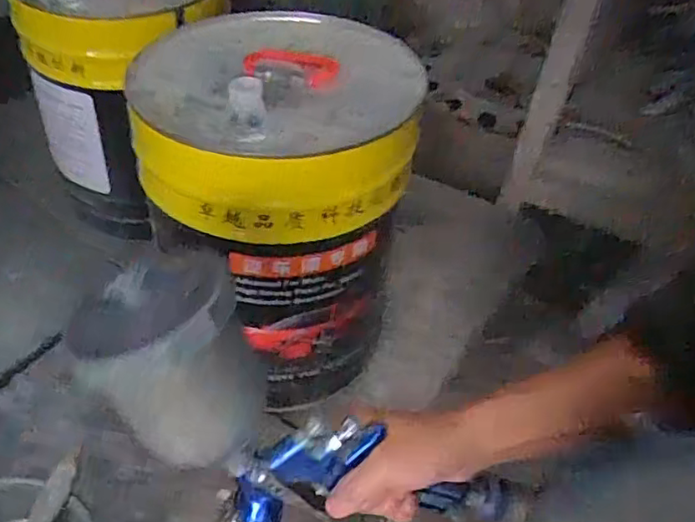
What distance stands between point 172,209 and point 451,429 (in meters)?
0.280

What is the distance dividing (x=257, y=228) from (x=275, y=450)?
17.5cm

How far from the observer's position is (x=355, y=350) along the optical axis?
67.1 centimetres

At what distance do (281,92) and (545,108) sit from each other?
12.81 inches

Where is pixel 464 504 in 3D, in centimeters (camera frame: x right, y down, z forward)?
(8.6, 18.4, 47.9)

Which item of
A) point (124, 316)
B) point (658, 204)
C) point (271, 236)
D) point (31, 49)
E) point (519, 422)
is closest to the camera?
point (124, 316)

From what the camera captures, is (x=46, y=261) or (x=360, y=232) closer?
(x=360, y=232)

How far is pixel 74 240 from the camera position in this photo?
81.9cm

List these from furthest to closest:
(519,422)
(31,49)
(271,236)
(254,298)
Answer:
1. (31,49)
2. (254,298)
3. (271,236)
4. (519,422)

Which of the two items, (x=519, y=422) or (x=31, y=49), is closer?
(x=519, y=422)

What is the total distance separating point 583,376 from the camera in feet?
1.478

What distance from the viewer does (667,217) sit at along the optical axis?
77.6cm

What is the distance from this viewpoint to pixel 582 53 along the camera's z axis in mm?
689

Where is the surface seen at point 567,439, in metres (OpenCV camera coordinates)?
(0.149, 0.122, 0.445)

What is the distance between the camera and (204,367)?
12.82 inches

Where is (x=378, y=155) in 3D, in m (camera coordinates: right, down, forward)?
(0.024, -0.084, 0.493)

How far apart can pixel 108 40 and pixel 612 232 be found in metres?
0.626

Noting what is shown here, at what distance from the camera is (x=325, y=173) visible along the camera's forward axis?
472 mm

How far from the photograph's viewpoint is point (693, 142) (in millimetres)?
750

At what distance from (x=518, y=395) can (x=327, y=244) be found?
0.618 ft

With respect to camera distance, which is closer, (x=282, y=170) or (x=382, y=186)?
(x=282, y=170)

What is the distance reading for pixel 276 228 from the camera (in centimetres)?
49.6

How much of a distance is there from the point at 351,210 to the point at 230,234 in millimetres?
103
